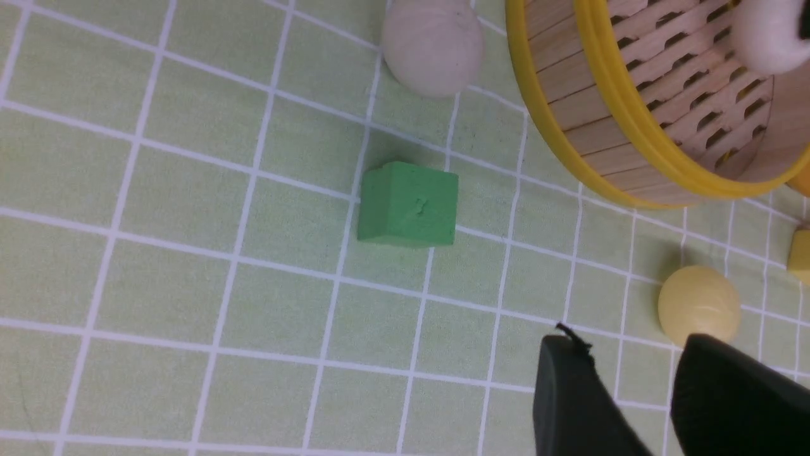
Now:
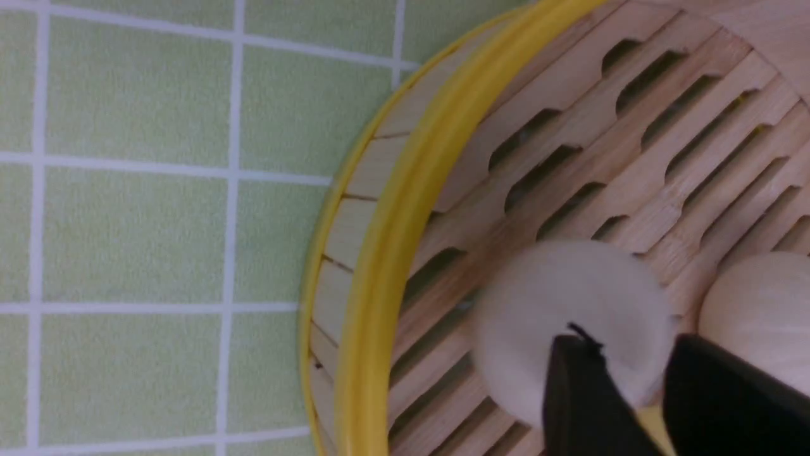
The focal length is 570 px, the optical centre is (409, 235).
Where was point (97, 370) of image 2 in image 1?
out of view
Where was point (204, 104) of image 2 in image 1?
out of view
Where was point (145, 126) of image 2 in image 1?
out of view
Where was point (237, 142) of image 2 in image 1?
out of view
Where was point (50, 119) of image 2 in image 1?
out of view
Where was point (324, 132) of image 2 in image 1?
out of view
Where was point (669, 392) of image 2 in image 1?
on the gripper
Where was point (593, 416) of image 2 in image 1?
on the gripper
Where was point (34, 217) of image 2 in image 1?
out of view
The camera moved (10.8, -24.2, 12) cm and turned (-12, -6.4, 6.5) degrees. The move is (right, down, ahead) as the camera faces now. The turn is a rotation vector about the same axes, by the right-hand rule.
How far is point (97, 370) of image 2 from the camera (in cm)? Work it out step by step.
Match in image 1: out of view, so can't triangulate
Depth by eye ≈ 15.7 cm
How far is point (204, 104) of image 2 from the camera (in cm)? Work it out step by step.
Match in image 1: out of view, so can't triangulate
Depth by eye ≈ 16.4 cm
